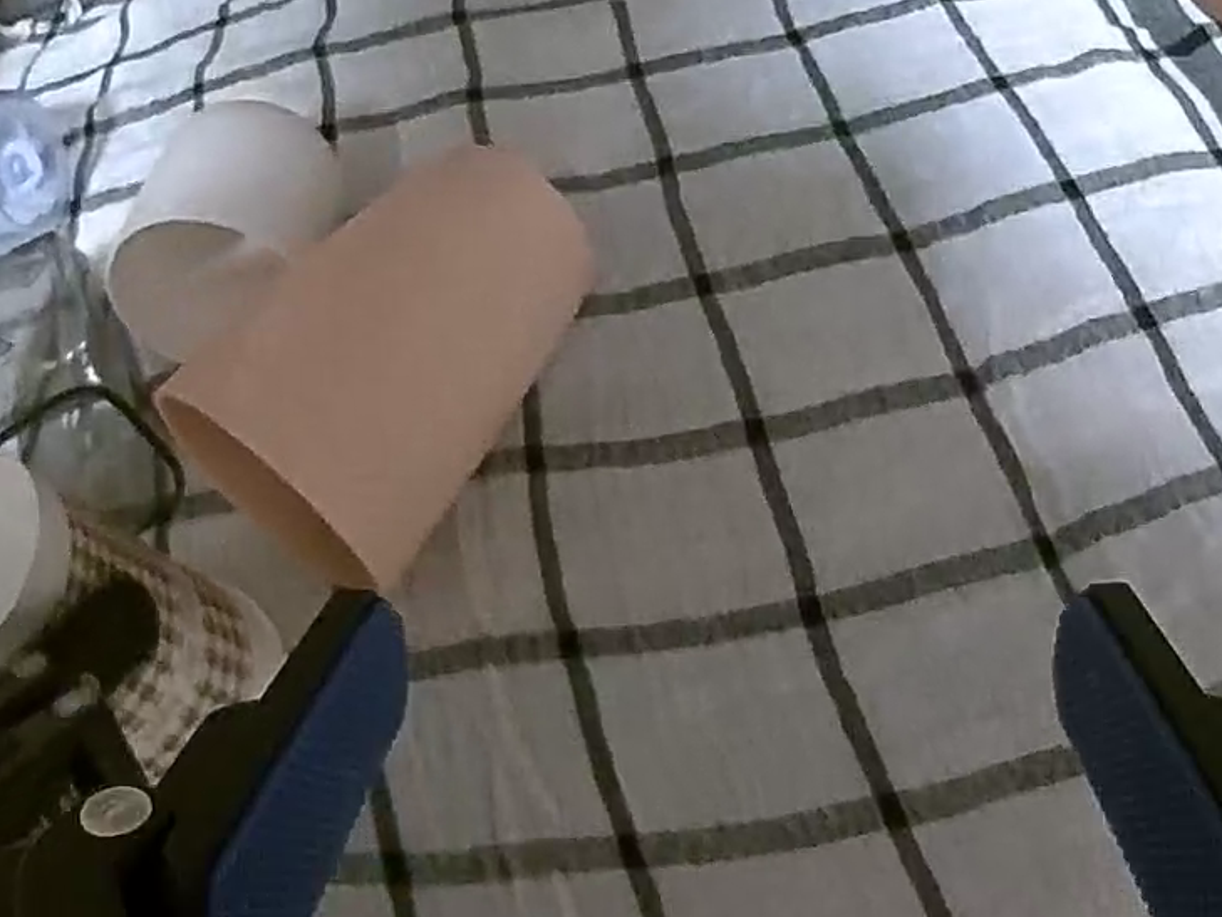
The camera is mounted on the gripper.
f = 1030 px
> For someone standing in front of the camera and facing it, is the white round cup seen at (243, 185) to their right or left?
Right
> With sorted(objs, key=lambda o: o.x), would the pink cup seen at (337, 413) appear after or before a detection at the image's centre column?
Before
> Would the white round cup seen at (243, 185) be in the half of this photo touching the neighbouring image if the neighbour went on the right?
No
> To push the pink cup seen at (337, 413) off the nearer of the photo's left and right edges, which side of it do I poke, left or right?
Right
